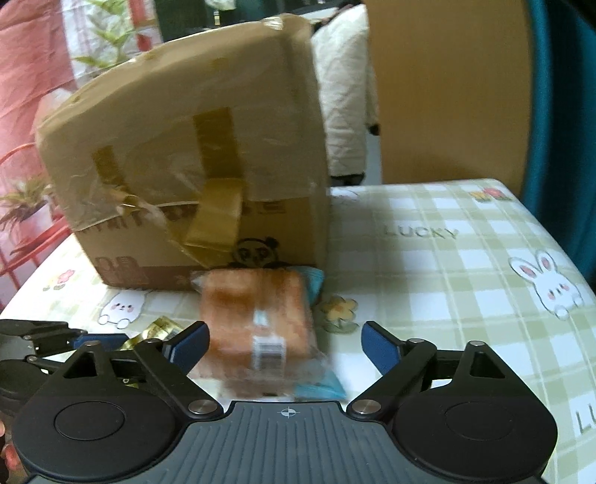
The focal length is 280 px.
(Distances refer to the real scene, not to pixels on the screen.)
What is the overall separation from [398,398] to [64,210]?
35.0 cm

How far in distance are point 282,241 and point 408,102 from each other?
43.6 centimetres

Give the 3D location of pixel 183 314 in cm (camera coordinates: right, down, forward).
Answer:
(-10.7, 5.6, 25.8)

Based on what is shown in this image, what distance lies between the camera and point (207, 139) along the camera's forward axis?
0.174 m

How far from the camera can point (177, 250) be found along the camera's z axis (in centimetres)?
24.5

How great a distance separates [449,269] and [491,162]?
13.19 inches

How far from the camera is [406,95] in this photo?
440mm

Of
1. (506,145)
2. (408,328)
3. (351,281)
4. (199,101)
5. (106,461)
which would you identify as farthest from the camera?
(506,145)

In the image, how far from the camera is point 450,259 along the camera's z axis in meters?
0.257

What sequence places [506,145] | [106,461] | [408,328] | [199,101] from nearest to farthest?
[106,461], [199,101], [408,328], [506,145]

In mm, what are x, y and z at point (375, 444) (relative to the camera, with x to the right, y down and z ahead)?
(17, 37, 44)

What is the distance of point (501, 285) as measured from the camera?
0.703 ft

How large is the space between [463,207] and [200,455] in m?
0.401

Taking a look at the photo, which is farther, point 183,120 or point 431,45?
point 431,45

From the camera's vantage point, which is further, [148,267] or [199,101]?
[148,267]

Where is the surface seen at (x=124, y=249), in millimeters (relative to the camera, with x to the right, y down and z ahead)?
(-177, -9, 257)

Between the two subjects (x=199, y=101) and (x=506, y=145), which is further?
(x=506, y=145)

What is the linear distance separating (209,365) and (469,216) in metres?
0.350

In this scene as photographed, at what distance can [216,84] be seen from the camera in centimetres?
14.8

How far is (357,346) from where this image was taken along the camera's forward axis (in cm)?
20.3

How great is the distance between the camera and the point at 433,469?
0.034 meters

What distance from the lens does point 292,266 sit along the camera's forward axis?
0.777 feet

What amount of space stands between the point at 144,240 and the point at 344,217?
0.241 m
